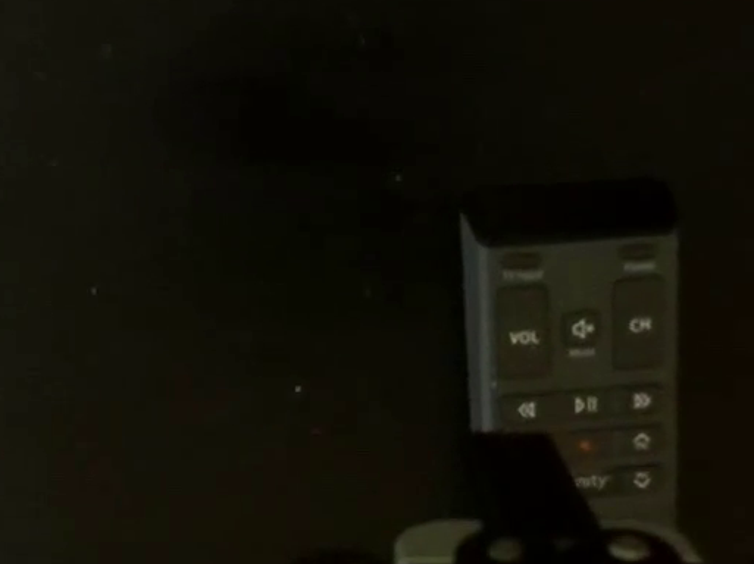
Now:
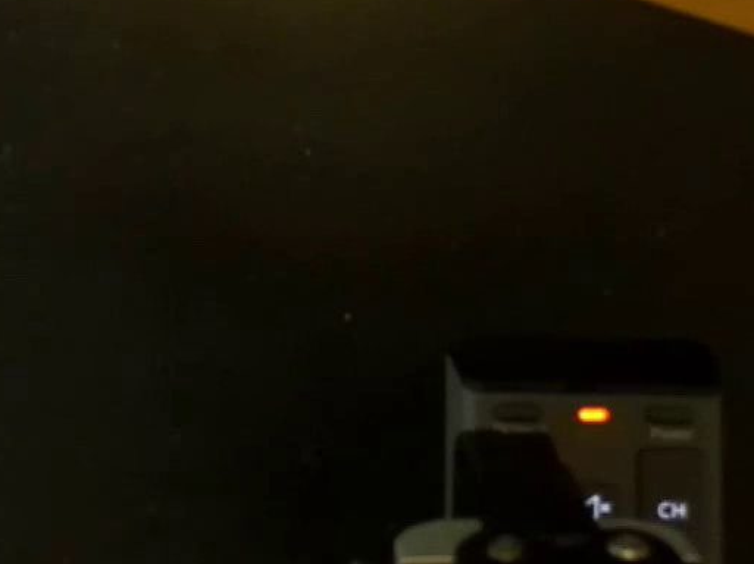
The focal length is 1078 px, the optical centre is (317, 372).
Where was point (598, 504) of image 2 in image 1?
[584, 327]
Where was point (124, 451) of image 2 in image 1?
[220, 294]
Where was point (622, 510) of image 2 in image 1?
[602, 330]
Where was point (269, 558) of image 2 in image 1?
[338, 369]
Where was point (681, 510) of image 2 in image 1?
[646, 324]
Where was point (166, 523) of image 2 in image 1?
[257, 347]
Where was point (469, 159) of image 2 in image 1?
[493, 42]
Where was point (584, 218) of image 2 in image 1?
[585, 88]
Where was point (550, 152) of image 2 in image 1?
[559, 33]
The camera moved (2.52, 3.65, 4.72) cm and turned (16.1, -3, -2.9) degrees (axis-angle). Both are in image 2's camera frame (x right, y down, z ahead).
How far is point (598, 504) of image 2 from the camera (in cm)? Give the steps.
Match in image 1: (584, 327)
Lens distortion: small
With the camera's turn undone = (584, 327) rotated by (-16.1, 3, 2.9) degrees = (648, 653)
Disparity in y = 653 - 504 = 149 px
Pixels from centre = 653 - 372 = 281 px
Depth = (focal length · move down - pixels from centre · move ahead) / disparity = (1078 · 3.65 - 281 · 4.72) / 149 = (3934.7 - 1326.32) / 149 = 2608.38 / 149 = 17.5 cm
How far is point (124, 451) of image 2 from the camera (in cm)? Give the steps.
Match in image 1: (220, 294)
Lens distortion: small
With the camera's turn undone = (220, 294) rotated by (-16.1, 3, 2.9) degrees = (272, 597)
Disparity in x = 272 - 124 = 148 px
Pixels from centre = 272 - 317 = -45 px
Depth = (focal length · move right - pixels from centre · move ahead) / disparity = (1078 · 2.52 - (-45) · 4.72) / 148 = (2716.56 - (-212.4)) / 148 = 2928.96 / 148 = 19.8 cm
